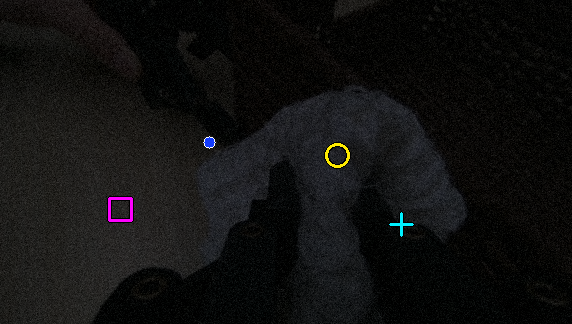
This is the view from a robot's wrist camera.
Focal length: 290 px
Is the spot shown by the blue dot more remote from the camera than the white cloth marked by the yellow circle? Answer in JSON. {"value": true}
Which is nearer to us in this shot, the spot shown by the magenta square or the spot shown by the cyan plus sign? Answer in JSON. {"value": "spot shown by the cyan plus sign"}
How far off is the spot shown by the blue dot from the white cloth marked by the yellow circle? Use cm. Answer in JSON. {"value_cm": 16.8}
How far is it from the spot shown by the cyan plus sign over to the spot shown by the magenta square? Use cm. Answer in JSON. {"value_cm": 18.5}
